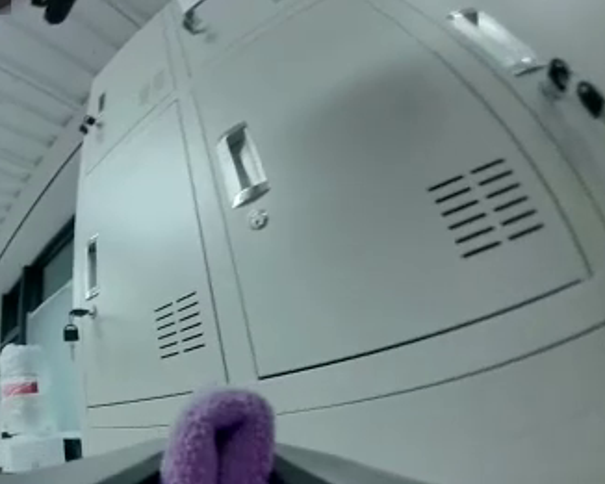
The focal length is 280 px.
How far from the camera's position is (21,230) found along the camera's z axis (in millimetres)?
1834

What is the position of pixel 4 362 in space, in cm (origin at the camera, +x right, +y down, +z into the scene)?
(-141.7, 54.0, 77.3)

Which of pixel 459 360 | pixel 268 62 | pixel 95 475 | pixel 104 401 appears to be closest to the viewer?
pixel 95 475

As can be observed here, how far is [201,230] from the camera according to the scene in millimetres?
291

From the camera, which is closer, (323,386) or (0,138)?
(323,386)

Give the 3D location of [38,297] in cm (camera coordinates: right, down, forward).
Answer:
(-280.0, 49.7, 209.9)

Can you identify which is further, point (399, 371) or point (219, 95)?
point (219, 95)

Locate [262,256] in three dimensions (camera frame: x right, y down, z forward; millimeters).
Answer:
(-35, 13, 252)

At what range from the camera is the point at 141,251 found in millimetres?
319

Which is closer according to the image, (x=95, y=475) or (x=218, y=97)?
(x=95, y=475)

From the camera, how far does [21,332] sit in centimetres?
187.7

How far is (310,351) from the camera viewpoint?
0.21 m

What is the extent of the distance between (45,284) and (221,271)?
314.1cm

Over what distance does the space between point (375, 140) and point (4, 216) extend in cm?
340.5

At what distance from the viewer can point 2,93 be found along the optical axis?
113.2 cm

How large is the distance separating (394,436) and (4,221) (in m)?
3.55

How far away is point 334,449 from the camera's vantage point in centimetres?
17.4

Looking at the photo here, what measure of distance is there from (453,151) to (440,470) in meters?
0.23

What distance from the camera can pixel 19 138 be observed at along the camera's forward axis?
1.44 meters

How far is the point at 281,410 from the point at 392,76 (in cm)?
31.7

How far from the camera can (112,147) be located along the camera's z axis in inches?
17.71

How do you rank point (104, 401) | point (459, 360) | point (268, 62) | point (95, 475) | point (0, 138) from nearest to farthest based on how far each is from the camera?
point (95, 475) < point (459, 360) < point (104, 401) < point (268, 62) < point (0, 138)

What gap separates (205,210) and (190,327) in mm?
130
